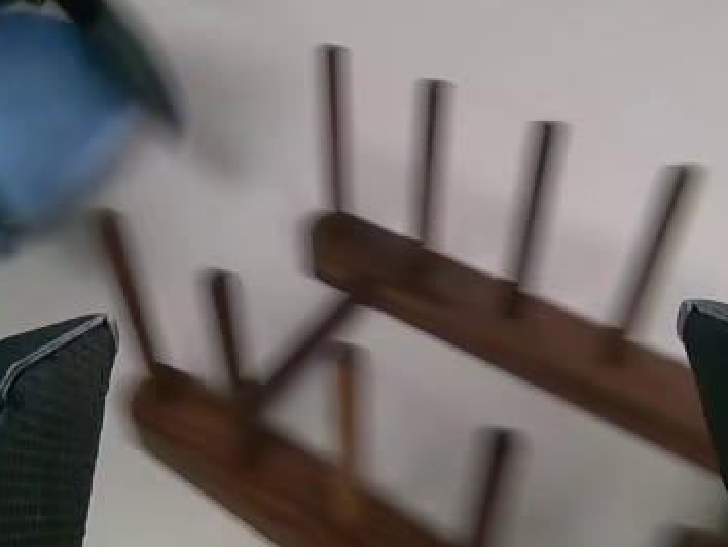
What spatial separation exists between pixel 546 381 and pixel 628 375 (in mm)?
26

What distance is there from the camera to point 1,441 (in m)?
0.07

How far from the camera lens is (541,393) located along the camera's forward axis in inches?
10.98

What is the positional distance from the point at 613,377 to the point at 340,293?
0.336ft

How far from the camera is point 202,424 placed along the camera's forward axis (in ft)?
0.83

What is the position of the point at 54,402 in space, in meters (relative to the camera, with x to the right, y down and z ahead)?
(-0.032, 0.013, 0.081)

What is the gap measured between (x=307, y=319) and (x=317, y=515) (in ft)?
0.28

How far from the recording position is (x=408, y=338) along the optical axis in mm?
296

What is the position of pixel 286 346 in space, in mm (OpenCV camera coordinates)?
(-28, 26, 292)

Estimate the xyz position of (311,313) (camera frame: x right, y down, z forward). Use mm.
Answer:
(-20, 15, 302)

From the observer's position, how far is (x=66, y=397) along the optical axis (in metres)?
0.08

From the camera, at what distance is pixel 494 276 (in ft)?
0.97

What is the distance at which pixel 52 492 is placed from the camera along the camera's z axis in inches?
3.11

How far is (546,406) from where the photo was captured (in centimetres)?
27.5

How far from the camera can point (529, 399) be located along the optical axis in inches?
10.90

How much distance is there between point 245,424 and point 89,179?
142 mm
